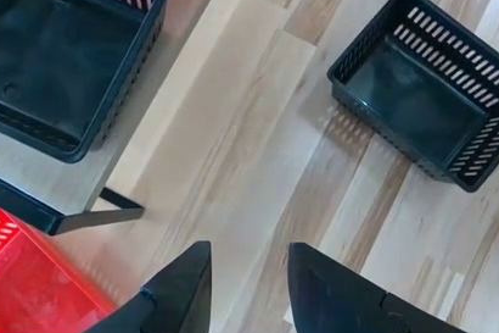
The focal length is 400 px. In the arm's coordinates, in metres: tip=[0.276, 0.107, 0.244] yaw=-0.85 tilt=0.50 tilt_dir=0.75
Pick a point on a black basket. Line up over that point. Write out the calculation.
Black basket: pixel (427, 84)
Where the gripper would land: (237, 257)
Error right in the image ~ 0.189 m
Error up in the image ~ 0.165 m
Image right, in the arm's axes = (cos(yaw), sin(yaw)) = (cos(-0.85), sin(-0.85)) = (0.660, -0.751)
Image up, in the arm's axes = (-sin(yaw), cos(yaw)) = (0.751, 0.660)
Move = error right * image right + error up * image up = 0.189 * (0.660, -0.751) + 0.165 * (0.751, 0.660) = (0.249, -0.033) m
New position = tip + move = (0.276, 0.107) + (0.249, -0.033) = (0.525, 0.074) m
Length of the move = sqrt(0.249**2 + (-0.033)**2) = 0.251 m
Already lined up (within 0.02 m)? 0.251 >= 0.02, so no
